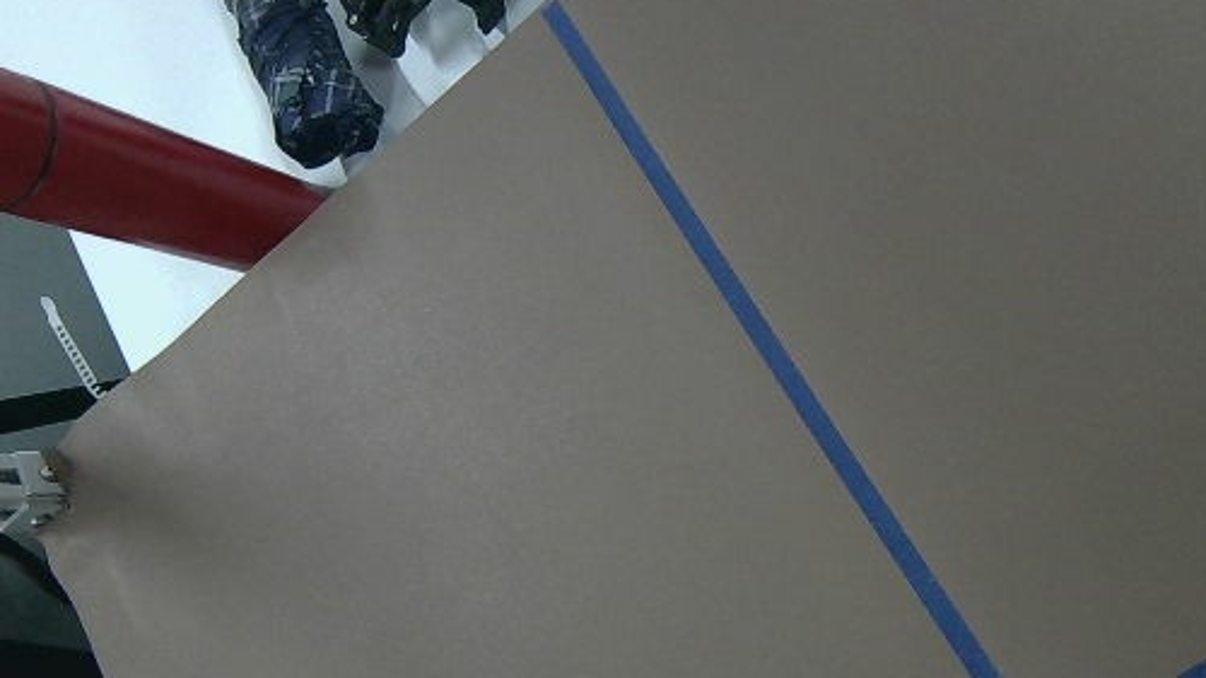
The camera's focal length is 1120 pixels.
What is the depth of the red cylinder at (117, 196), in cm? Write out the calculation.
Physical size ≈ 5.9 cm
Edges: (103, 236), (144, 125)
Apparent size = √((144 - 103)² + (236 - 125)²) = 118 px
Depth = focal length · physical size / apparent size = 1120 · 5.9 / 118 = 56.0 cm
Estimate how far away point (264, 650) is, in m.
0.566
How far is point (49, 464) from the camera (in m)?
0.621
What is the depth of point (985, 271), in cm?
44.8
